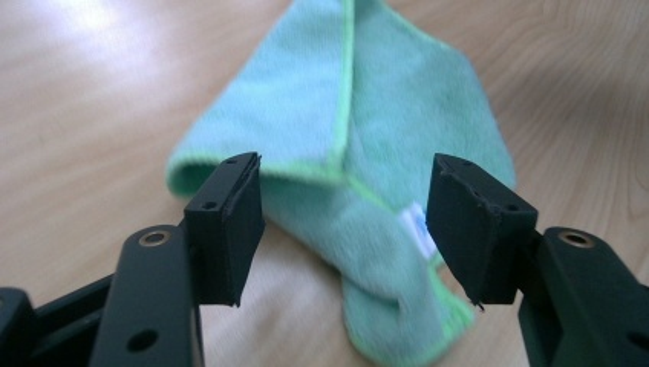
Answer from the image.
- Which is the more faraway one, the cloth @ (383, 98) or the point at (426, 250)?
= cloth @ (383, 98)
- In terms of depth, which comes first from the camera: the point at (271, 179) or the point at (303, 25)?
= point at (271, 179)
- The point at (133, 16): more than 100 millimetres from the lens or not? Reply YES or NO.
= YES.
